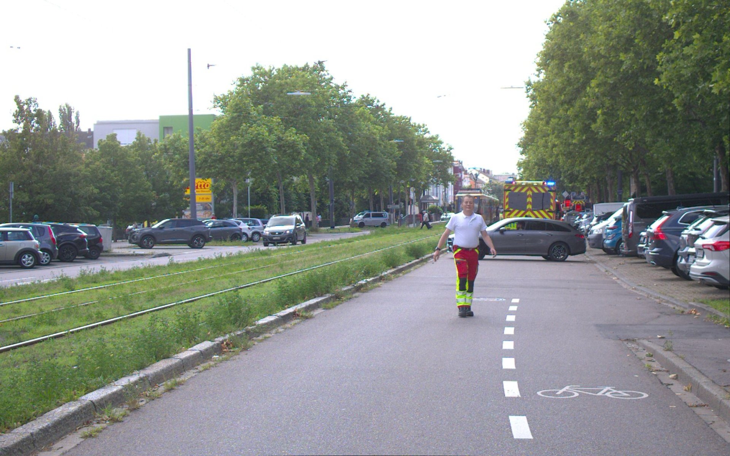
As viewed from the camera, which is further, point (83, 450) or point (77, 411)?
point (77, 411)

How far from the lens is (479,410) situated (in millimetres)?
9830

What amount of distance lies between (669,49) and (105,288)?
1664 cm

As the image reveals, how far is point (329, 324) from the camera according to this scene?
1721 centimetres

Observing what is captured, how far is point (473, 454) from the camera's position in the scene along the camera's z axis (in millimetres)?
7937

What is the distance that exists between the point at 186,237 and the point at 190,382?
186 feet

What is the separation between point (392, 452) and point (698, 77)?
24.3m

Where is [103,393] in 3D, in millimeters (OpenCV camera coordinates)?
(-1979, 1289, 9954)

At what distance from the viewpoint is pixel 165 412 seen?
958 centimetres

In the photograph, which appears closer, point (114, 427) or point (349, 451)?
point (349, 451)

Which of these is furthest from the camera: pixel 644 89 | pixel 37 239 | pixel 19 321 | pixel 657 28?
pixel 37 239

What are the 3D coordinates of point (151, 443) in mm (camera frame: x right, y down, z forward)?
(-1345, 1395, 8295)

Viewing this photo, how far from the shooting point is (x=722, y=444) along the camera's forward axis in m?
8.46

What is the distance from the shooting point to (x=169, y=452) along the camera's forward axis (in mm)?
8039

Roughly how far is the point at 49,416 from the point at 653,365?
638 centimetres

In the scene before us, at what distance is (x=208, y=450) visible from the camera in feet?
26.6

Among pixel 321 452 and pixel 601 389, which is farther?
pixel 601 389

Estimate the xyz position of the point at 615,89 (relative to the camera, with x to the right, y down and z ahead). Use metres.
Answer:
(8.15, -4.28, 41.93)

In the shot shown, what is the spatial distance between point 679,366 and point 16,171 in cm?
5916

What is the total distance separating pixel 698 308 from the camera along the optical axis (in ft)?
68.2

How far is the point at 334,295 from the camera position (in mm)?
20997

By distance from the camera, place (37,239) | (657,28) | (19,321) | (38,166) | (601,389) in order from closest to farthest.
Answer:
(601,389), (19,321), (657,28), (37,239), (38,166)

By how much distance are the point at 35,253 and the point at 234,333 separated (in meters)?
31.7
